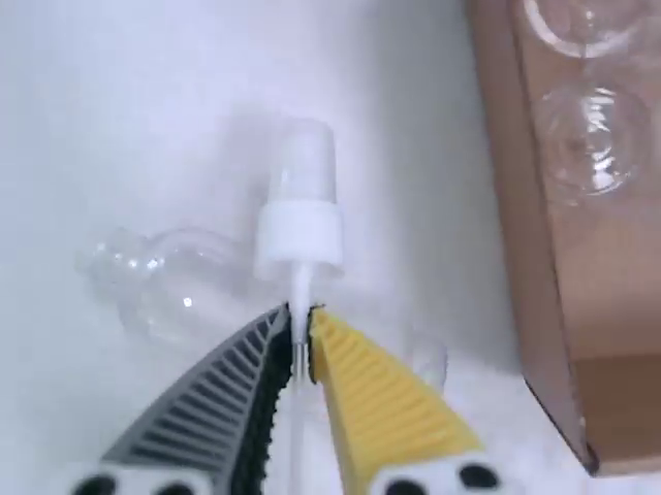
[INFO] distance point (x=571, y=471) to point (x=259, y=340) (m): 0.13
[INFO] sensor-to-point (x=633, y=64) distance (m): 0.15
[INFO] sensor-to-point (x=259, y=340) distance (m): 0.12
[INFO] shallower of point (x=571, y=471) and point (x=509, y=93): point (x=509, y=93)
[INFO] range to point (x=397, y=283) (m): 0.17
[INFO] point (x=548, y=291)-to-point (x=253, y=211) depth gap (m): 0.05
